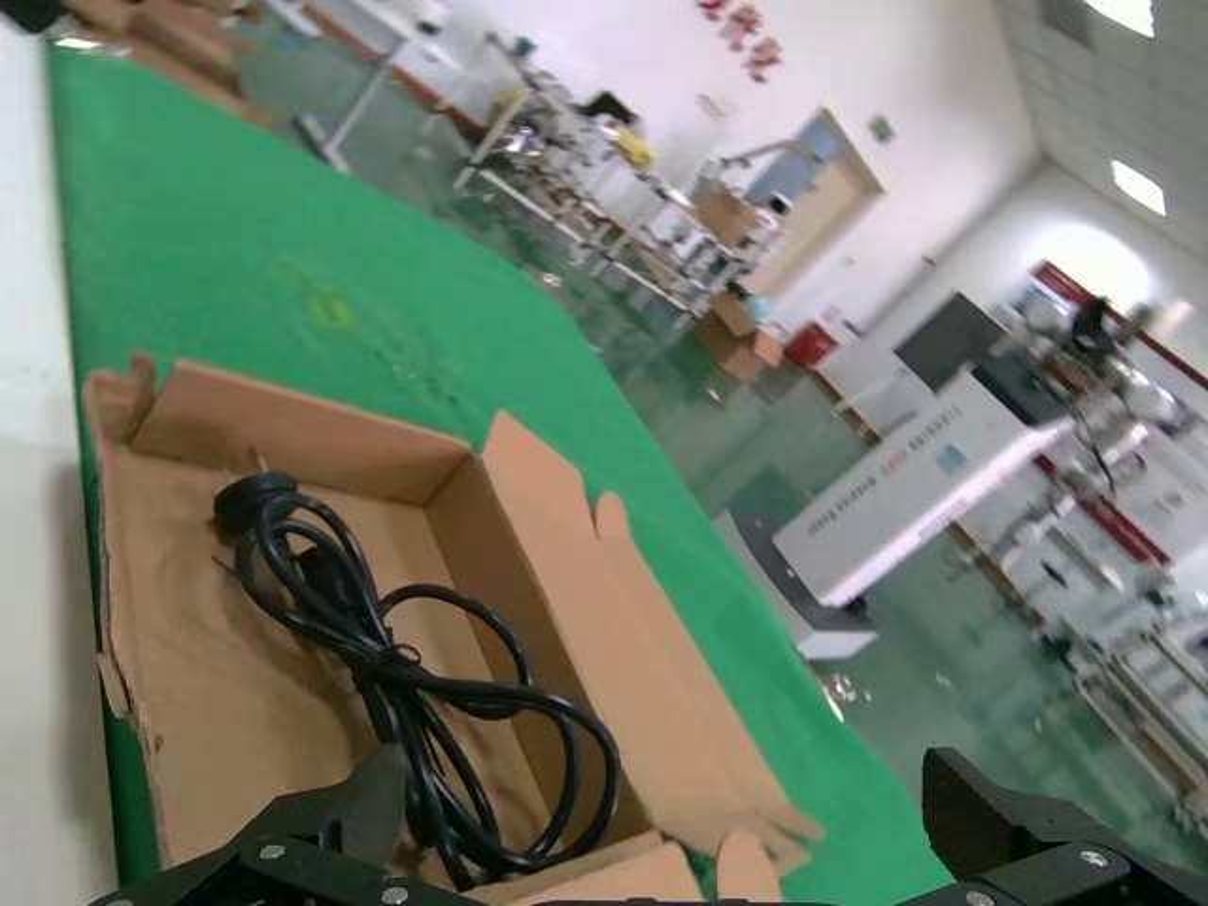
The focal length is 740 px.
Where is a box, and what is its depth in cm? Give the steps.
Pixel: (744, 357)
Endpoints: (710, 313), (763, 367)
Apparent size = √((763 − 710)² + (367 − 313)²) = 76 px
Physical size ≈ 56.7 cm
Distance from the camera = focal length × physical size / apparent size = 740 × 56.7 / 76 = 552.1 cm
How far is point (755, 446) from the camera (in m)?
4.430
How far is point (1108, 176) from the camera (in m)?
5.967
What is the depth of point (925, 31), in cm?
551.2
